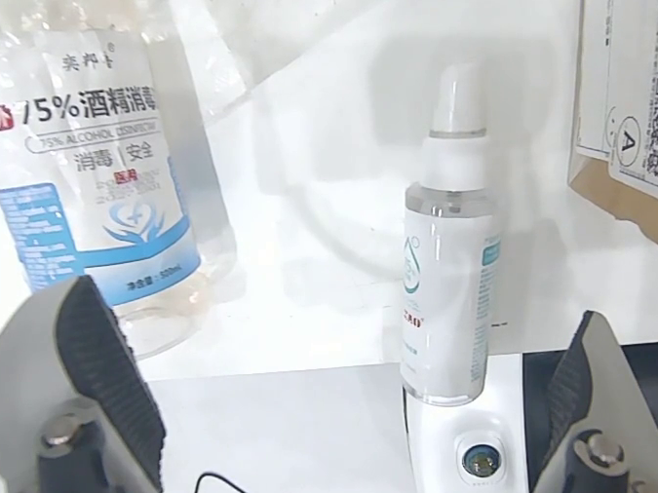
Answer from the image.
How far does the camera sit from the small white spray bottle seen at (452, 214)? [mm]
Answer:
Approximately 173 millimetres.
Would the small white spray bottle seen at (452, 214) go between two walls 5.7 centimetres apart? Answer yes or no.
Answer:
yes
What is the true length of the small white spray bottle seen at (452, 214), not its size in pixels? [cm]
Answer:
Looks like 13.7 centimetres.
